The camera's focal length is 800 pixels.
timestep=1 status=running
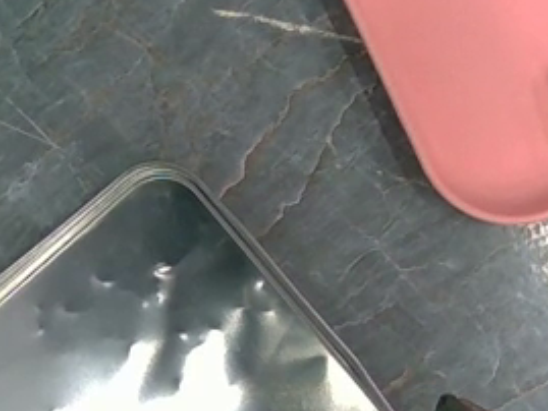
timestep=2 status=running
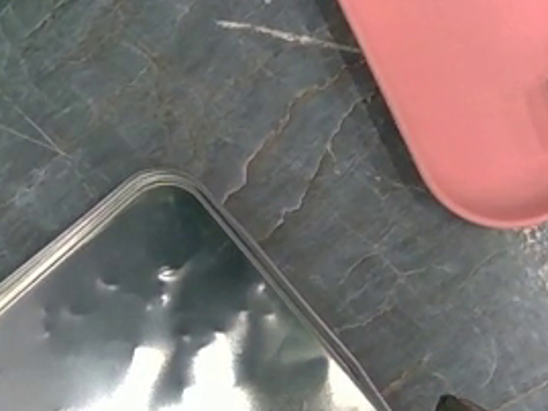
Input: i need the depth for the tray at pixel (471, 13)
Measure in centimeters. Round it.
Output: Roughly 30 cm
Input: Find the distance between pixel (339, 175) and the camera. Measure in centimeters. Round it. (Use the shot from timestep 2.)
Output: Roughly 30 cm
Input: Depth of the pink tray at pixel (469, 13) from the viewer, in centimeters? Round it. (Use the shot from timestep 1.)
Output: Roughly 29 cm
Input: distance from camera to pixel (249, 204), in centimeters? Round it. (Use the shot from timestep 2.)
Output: Roughly 30 cm
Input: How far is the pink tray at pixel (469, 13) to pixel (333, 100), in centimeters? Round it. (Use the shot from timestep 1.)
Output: Roughly 5 cm
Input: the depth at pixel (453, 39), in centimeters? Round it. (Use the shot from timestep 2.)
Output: Roughly 30 cm
